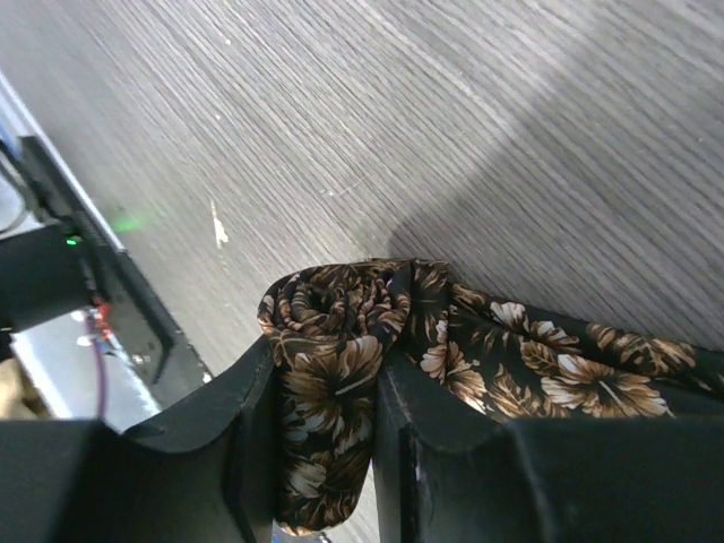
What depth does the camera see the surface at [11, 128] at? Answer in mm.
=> I'd say 373 millimeters.
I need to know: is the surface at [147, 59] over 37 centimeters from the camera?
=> No.
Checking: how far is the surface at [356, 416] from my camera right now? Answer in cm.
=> Looks like 10.6 centimeters.
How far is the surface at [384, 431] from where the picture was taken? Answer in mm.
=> It's about 91 millimeters away.
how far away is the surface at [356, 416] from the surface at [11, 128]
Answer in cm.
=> Roughly 41.3 centimeters.
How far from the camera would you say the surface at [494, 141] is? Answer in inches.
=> Roughly 4.8 inches from the viewpoint.
